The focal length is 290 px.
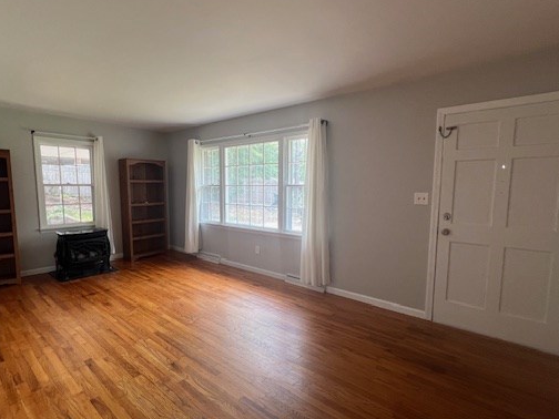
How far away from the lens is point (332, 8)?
176 cm

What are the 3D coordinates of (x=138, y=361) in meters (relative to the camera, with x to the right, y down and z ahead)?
(-1.11, 1.19, 2.15)

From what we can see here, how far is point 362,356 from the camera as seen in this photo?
2362mm

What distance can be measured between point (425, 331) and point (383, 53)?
97.3 inches

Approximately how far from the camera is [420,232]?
3067 millimetres

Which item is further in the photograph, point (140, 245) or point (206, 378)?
point (140, 245)

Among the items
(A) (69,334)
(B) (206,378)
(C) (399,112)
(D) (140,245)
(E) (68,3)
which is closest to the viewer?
(E) (68,3)

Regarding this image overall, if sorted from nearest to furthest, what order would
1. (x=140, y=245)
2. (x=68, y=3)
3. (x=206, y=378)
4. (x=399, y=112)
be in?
(x=68, y=3) < (x=206, y=378) < (x=399, y=112) < (x=140, y=245)

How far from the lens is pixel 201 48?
220 centimetres

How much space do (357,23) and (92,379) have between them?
3010 mm

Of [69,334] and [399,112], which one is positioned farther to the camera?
[399,112]

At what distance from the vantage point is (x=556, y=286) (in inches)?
97.5

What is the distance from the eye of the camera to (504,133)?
2623 mm

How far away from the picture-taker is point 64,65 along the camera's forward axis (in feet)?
8.00

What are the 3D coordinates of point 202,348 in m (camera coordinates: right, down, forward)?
(-0.66, 1.17, 2.36)

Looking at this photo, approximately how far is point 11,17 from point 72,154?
3257 millimetres

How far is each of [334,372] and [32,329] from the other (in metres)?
2.76

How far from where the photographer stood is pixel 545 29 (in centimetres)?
212

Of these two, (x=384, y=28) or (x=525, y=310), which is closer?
(x=384, y=28)

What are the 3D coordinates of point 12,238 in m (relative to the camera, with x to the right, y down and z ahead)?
(-3.71, 0.41, 3.71)

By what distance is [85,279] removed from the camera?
13.1 ft

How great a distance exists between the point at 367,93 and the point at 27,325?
424cm

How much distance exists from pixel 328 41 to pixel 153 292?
332cm
